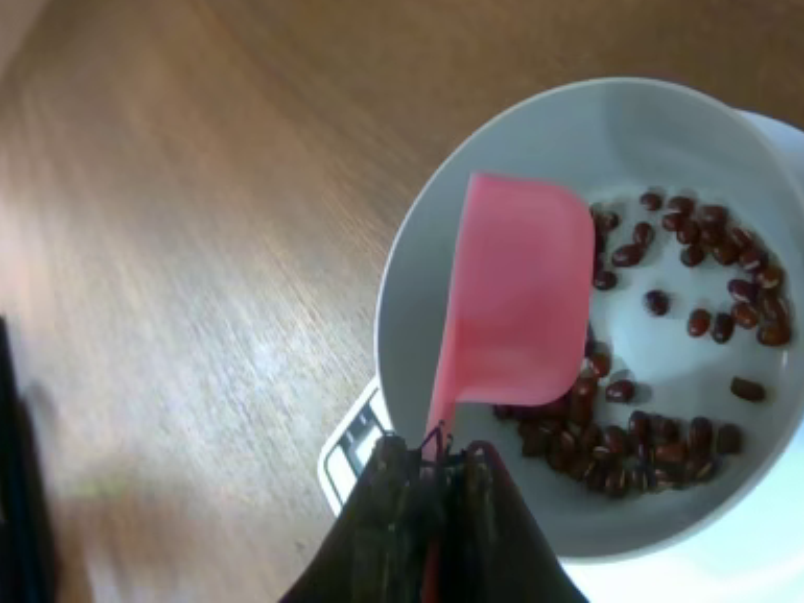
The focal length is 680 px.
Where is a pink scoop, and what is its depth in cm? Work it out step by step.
Position in the image: (518, 303)
Opposite edges: (503, 402), (538, 182)
Apparent size = sqrt((538 - 503)^2 + (402 - 182)^2) = 223 px
Real size ≈ 3.8 cm
Distance = focal length * real size / apparent size = 680 * 3.8 / 223 = 11.6 cm
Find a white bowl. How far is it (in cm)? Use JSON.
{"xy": [615, 136], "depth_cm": 19.7}
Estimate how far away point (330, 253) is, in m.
0.353
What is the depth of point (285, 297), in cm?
36.4
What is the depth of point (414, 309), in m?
0.208
